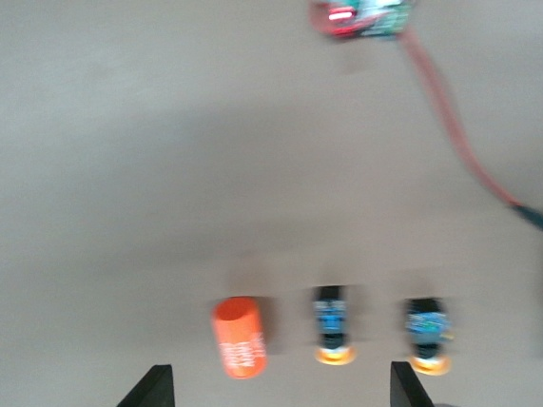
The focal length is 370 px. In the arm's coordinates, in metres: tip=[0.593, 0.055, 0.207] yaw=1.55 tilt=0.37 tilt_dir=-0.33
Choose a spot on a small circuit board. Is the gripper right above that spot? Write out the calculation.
Small circuit board: pixel (365, 18)
Spot straight below the gripper: (322, 201)
Error right in the image ~ 0.034 m
Error up in the image ~ 0.155 m
Image right, in the arm's axes = (cos(yaw), sin(yaw)) = (cos(1.55), sin(1.55)) = (0.021, 1.000)
Image up, in the arm's axes = (-sin(yaw), cos(yaw)) = (-1.000, 0.021)
Move = error right * image right + error up * image up = 0.034 * (0.021, 1.000) + 0.155 * (-1.000, 0.021) = (-0.154, 0.037) m
Target = tip + move = (0.593, 0.055) + (-0.154, 0.037) = (0.439, 0.092) m
Distance to move = sqrt((-0.154)**2 + 0.037**2) = 0.158 m
Lined up (within 0.02 m)? 0.158 >= 0.02, so no
